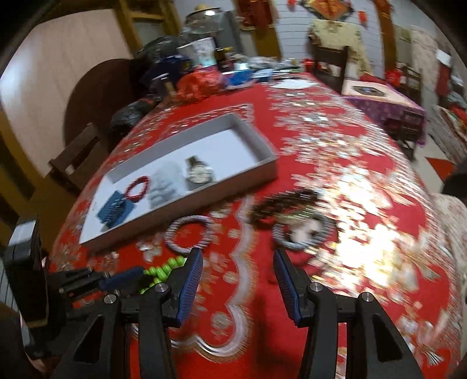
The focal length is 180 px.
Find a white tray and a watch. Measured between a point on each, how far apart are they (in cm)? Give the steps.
White tray: pixel (242, 158), depth ≈ 28.6 cm
Watch: pixel (200, 173), depth ≈ 25.8 cm
Offset in the image plane ≈ 6.9 cm
Depth offset = 28.6 - 25.8 = 2.8 cm
Straight-line distance = sqrt(offset in the image plane^2 + depth offset^2) = sqrt(6.9^2 + 2.8^2) = 7.4 cm
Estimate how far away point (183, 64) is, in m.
0.697
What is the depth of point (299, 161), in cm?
24.9
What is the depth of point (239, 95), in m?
0.563
